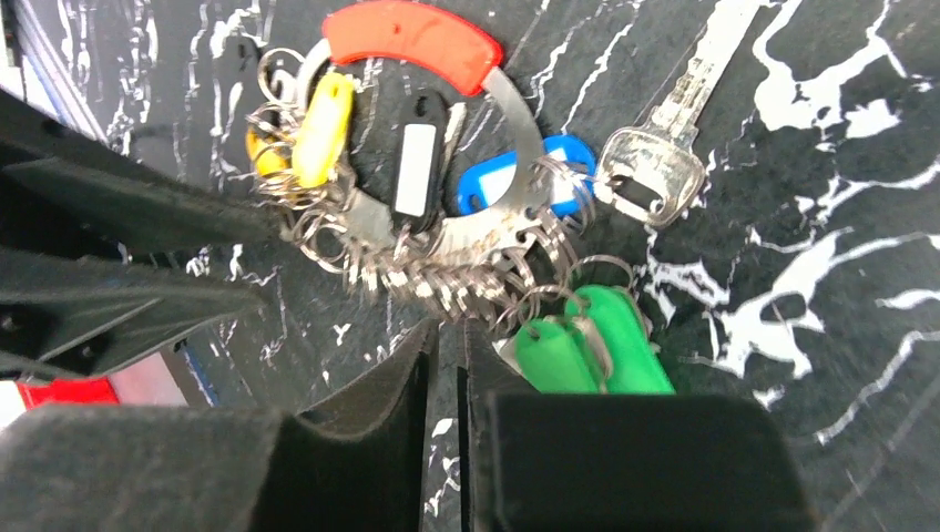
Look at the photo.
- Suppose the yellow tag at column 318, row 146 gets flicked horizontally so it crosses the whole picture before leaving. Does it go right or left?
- right
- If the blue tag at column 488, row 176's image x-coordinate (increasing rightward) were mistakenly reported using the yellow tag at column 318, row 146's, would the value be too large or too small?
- too small
